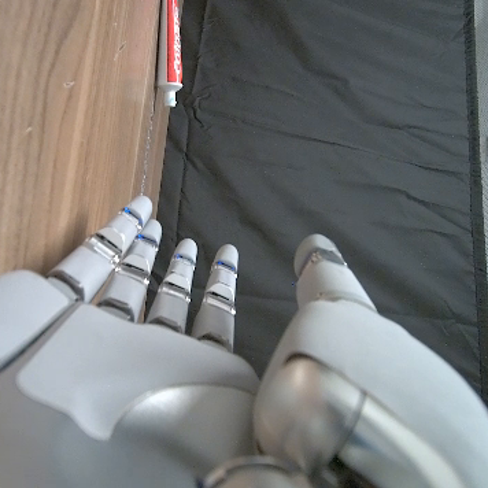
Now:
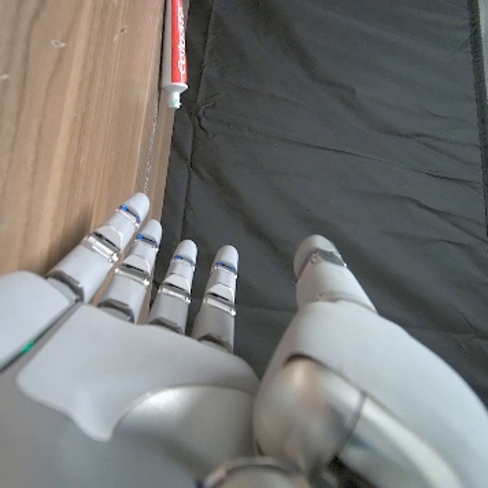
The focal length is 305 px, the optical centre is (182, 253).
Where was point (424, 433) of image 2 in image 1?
on the gripper
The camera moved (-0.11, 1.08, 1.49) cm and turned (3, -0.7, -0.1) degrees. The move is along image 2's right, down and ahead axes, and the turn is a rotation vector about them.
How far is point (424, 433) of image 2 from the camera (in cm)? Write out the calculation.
Match in image 1: it moves with the camera, so can't triangulate
Depth ≈ 5.2 cm
